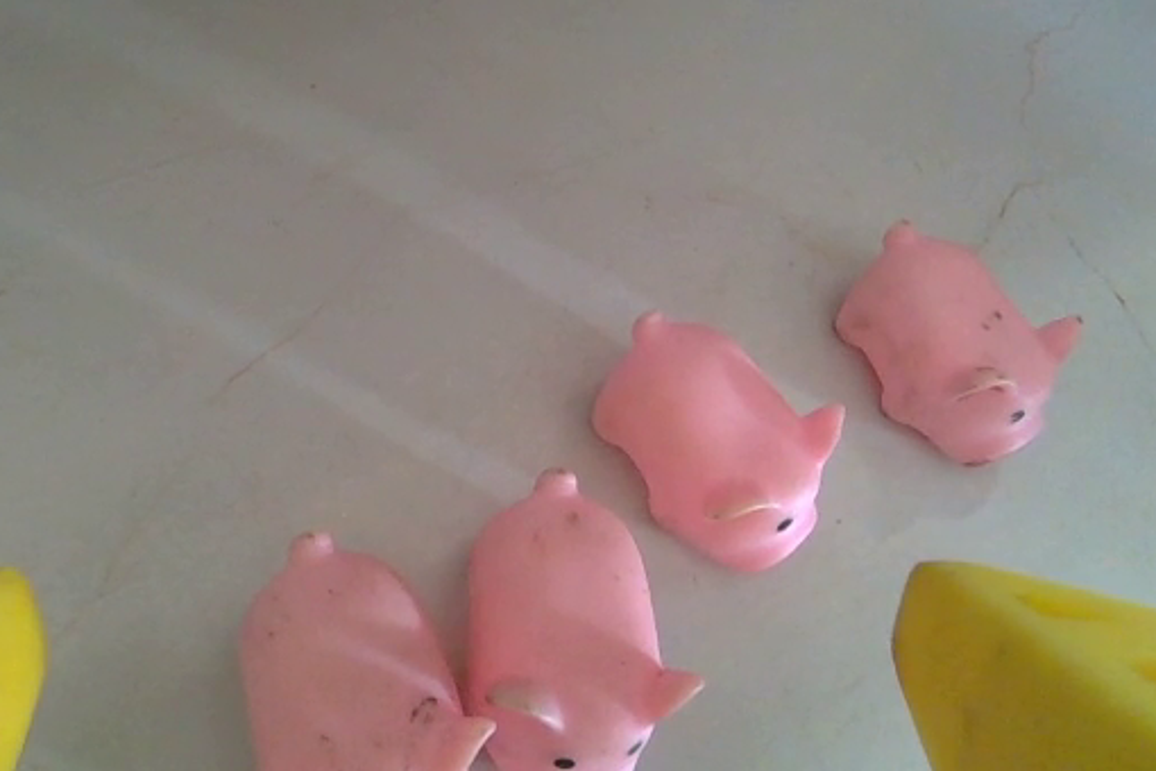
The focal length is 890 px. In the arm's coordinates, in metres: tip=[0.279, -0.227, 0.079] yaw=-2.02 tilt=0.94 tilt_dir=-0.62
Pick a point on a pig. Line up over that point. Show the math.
Pig: pixel (363, 733)
Where the gripper would land: (405, 646)
Gap right in the picture ≈ -0.006 m
Gap up in the picture ≈ -0.012 m
Picture right, in the arm's axes = (cos(yaw), sin(yaw)) = (cos(-2.02), sin(-2.02)) = (-0.434, -0.901)
Picture up, in the arm's axes = (-sin(yaw), cos(yaw)) = (0.901, -0.434)
Move = gap right × picture right + gap up × picture up = -0.006 × (-0.434, -0.901) + (-0.012) × (0.901, -0.434) = (-0.008, 0.011) m
New position = tip + move = (0.279, -0.227) + (-0.008, 0.011) = (0.271, -0.216) m
Distance to move = √((-0.008)² + 0.011²) = 0.014 m
Already lined up (within 0.02 m)? 0.014 < 0.02, so yes
